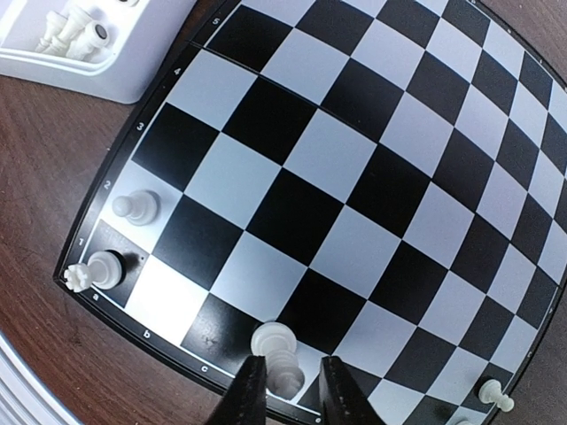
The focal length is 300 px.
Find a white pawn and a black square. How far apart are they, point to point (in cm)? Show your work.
White pawn: pixel (491, 391), depth: about 12.6 cm
Black square: pixel (270, 119), depth: about 12.8 cm
Difference in the image plane: about 19.5 cm
Depth difference = 12.8 - 12.6 = 0.2 cm
Straight-line distance = sqrt(difference in the image plane^2 + depth difference^2) = sqrt(19.5^2 + 0.2^2) = 19.5 cm
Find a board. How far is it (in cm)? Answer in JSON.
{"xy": [353, 159], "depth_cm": 13.0}
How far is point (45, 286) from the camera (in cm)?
13.6
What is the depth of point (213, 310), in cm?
12.5
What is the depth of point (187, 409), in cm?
13.9
